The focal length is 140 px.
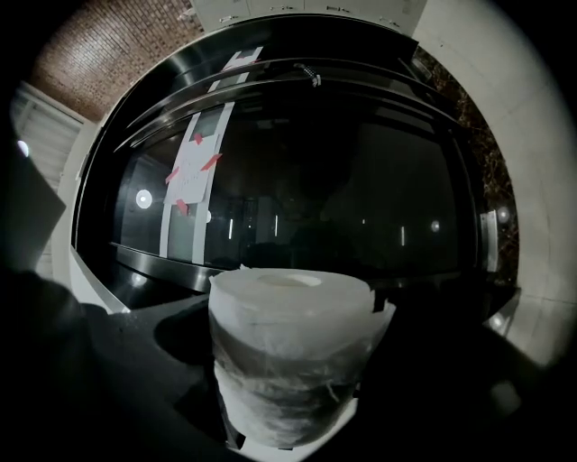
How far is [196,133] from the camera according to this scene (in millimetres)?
475

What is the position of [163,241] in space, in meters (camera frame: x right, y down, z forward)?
(-0.513, 0.044, 0.437)

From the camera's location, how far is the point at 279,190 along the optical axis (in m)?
0.404

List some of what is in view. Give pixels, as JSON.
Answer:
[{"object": "roll", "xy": [290, 335]}]

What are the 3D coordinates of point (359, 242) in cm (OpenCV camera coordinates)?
(19.8, 3.4, 36.2)

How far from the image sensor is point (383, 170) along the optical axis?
374 millimetres

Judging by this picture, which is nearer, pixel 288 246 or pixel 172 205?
pixel 288 246

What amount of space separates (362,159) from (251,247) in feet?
1.485

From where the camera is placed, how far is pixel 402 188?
362mm

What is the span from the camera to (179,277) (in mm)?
399

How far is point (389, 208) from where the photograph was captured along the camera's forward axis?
0.361 m

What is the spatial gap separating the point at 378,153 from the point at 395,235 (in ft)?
0.914

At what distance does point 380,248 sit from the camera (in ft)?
1.156

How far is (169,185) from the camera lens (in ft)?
1.511

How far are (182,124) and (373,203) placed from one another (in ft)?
3.172

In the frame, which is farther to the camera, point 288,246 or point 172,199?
point 172,199

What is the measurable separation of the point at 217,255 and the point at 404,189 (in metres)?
0.647

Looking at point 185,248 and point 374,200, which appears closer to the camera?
point 374,200
